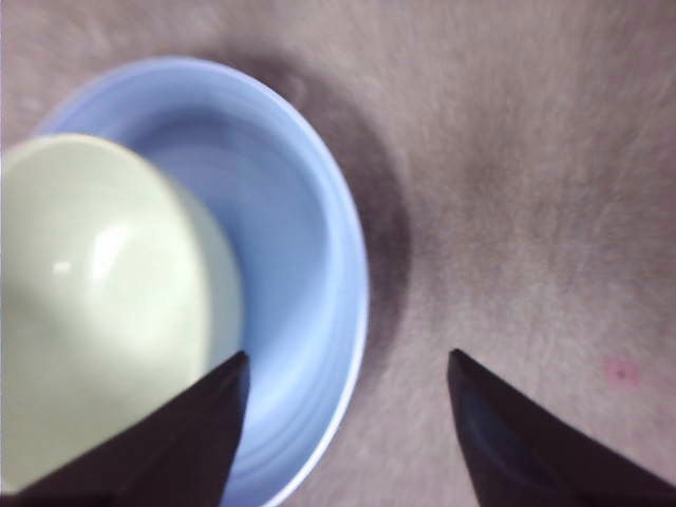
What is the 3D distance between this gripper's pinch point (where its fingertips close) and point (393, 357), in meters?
0.07

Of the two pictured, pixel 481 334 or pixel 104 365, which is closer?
pixel 481 334

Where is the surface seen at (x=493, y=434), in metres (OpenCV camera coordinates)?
(0.028, 0.035, 0.091)

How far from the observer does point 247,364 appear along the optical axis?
120mm

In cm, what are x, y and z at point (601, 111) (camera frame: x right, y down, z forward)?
(9.1, -5.0, 17.2)

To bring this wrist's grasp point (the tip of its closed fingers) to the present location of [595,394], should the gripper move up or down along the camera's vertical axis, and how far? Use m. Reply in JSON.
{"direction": "down", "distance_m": 0.020}

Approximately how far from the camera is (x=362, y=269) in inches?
6.82

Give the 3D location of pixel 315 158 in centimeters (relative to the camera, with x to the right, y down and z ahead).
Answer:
(-1.3, -3.8, 19.4)

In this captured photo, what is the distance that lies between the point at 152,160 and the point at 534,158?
179 mm

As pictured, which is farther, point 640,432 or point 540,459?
point 640,432

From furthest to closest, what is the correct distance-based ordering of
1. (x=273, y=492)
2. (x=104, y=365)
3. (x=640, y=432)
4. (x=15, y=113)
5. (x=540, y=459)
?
1. (x=15, y=113)
2. (x=104, y=365)
3. (x=273, y=492)
4. (x=640, y=432)
5. (x=540, y=459)

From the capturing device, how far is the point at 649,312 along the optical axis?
0.16 m

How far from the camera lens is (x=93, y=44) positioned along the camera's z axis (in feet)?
0.85

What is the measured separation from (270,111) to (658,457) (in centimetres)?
19.0

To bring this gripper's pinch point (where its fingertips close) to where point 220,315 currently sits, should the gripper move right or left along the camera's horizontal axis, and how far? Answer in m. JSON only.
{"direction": "left", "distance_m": 0.046}

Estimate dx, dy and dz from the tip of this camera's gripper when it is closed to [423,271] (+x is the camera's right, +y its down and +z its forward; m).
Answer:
(0.030, -0.022, 0.066)

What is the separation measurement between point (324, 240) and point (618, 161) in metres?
0.11

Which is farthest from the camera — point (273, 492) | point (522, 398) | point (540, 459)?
point (273, 492)

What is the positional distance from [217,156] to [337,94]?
65 millimetres

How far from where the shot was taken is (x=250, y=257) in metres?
0.21

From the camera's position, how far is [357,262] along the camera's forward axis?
0.18 m

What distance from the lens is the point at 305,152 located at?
0.20 m

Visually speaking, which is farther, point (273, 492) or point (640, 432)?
point (273, 492)

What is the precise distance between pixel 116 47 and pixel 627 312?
0.27 m

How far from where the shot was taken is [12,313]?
0.714 ft

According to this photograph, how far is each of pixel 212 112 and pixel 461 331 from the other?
5.79 inches

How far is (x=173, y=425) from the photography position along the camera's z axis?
0.09 metres
